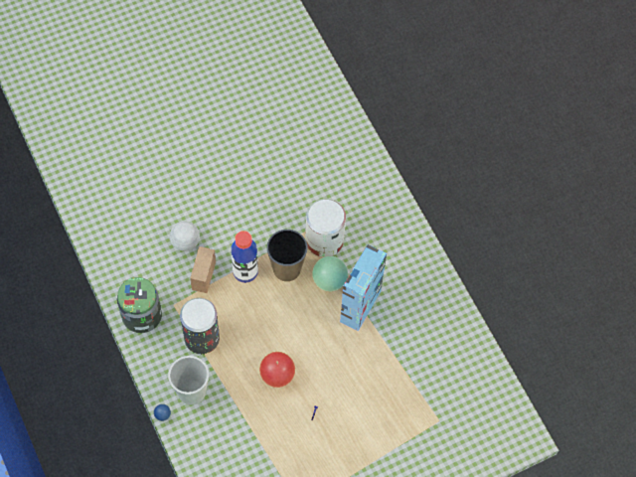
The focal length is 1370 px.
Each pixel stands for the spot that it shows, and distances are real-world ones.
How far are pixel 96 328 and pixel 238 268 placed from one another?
97.4 cm

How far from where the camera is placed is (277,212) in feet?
8.787

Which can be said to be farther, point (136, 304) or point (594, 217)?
point (594, 217)

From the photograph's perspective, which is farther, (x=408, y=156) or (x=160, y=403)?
(x=408, y=156)

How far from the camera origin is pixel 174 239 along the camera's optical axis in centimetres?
259.9

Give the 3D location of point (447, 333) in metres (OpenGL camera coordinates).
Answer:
(0.243, -0.178, -2.577)

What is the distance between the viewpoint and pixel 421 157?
365.6cm

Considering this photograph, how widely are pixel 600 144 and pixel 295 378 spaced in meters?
1.495

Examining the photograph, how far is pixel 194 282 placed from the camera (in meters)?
2.566

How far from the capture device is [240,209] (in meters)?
2.679

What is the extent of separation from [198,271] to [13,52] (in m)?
0.657

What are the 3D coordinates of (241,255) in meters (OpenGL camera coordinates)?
(-0.139, -0.032, -2.511)

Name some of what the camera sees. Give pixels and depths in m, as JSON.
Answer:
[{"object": "jar", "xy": [139, 305], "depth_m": 2.478}]

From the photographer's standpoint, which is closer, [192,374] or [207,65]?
[192,374]

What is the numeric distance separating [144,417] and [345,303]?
3.321ft

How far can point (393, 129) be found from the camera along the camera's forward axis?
3691 mm

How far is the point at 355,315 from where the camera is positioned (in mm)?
2515

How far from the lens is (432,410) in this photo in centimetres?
251.0
